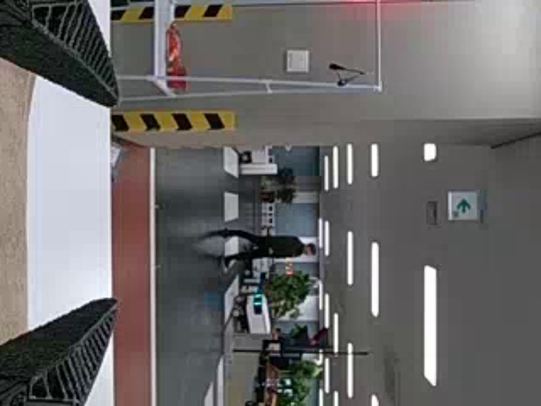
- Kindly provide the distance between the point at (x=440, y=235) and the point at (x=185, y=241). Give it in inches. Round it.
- 107 in.
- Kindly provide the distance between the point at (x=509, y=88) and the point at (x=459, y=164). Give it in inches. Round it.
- 57 in.
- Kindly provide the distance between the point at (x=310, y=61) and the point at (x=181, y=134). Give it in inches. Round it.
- 36 in.
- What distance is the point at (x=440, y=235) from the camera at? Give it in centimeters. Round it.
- 376 cm.
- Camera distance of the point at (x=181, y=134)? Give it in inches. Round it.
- 92 in.
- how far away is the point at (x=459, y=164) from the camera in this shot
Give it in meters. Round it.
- 3.37 m.
